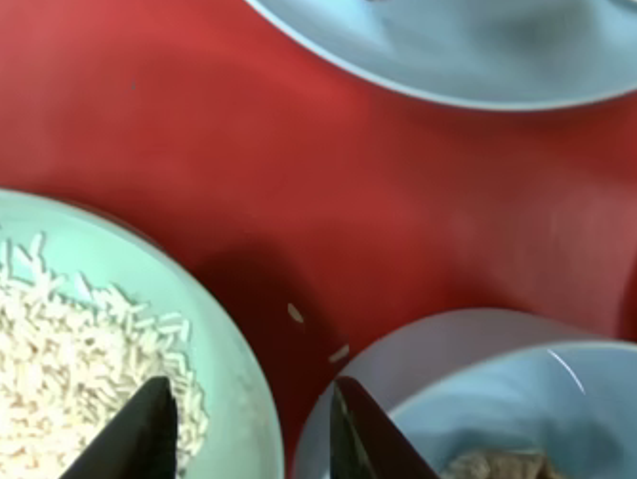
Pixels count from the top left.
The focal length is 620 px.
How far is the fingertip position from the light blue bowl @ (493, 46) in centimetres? 10.8 centimetres
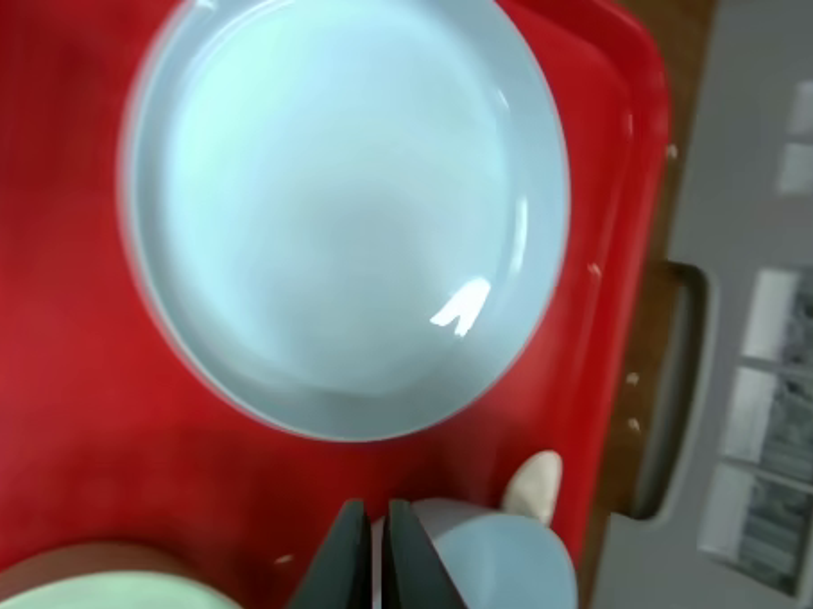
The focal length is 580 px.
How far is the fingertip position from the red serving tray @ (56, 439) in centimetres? 14.6 centimetres
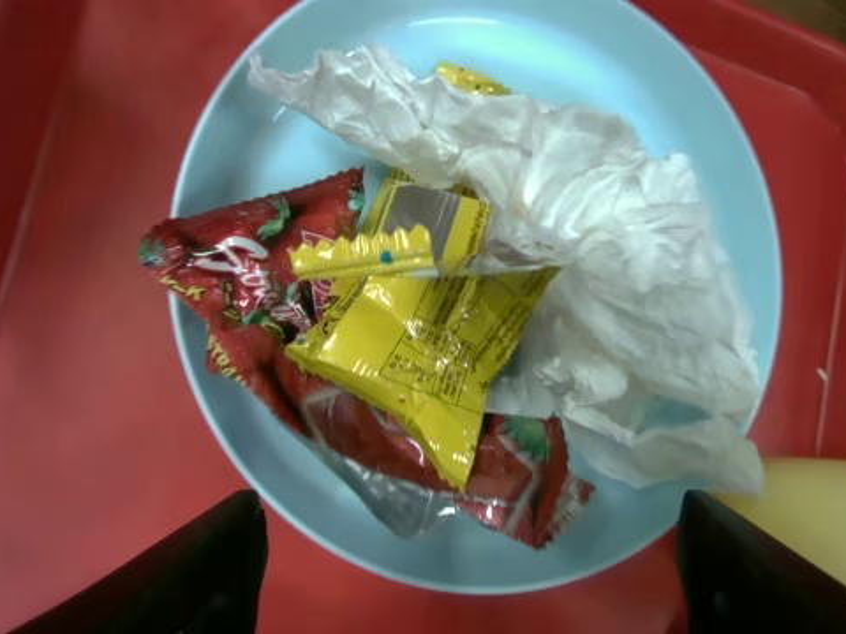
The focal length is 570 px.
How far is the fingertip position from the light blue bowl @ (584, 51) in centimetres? 15.5 centimetres
